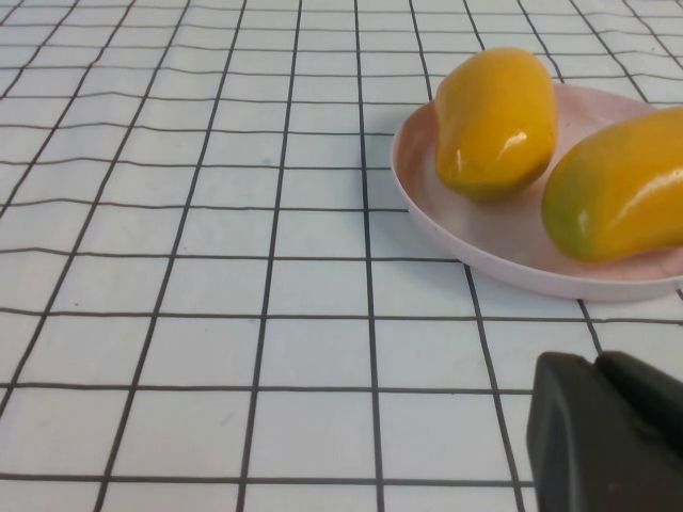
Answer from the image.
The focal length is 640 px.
Checking: how far is the spot at pixel <488, 290> from my camera right now in inches?
Approximately 11.6 inches.
Checking: how far is the spot at pixel <324, 181> from my camera right now in inches?
Approximately 14.1 inches.
Checking: how far is the spot at pixel <429, 305> from my camera right now in inches?
Approximately 11.3 inches.
Checking: how far is the spot at pixel <195, 440> from my camera right now in inches?
Approximately 9.3 inches.
Checking: how far is the spot at pixel <112, 47> from my camera right now in inches?
Approximately 19.1 inches.
Checking: how far is the spot at pixel <94, 253> from my camera right now in inches?
Approximately 12.3 inches.
The spot at pixel <208, 273> is how far from the camera in inches?
Approximately 11.9 inches.
